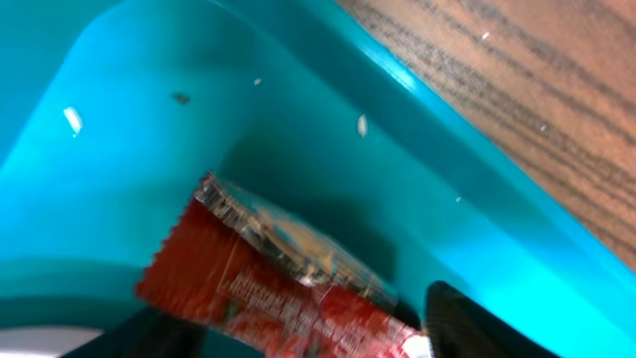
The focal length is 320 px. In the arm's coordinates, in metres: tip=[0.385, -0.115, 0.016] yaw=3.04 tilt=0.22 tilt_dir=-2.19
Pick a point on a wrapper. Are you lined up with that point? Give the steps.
Wrapper: at (260, 280)
Spot straight below the gripper: (316, 294)
Gap right in the image: about -0.014 m
Gap up in the image: about 0.017 m
Image right, in the arm's axes = (cos(yaw), sin(yaw)) = (cos(3.04), sin(3.04)) = (-0.995, 0.101)
Image up, in the arm's axes = (-sin(yaw), cos(yaw)) = (-0.101, -0.995)
Move = gap right * image right + gap up * image up = -0.014 * (-0.995, 0.101) + 0.017 * (-0.101, -0.995) = (0.012, -0.018) m
Goal = tip + move = (0.385, -0.115) + (0.012, -0.018) = (0.397, -0.133) m
Length of the move = sqrt(0.012^2 + (-0.018)^2) = 0.022 m
Lined up (within 0.02 m)? 0.022 >= 0.02, so no
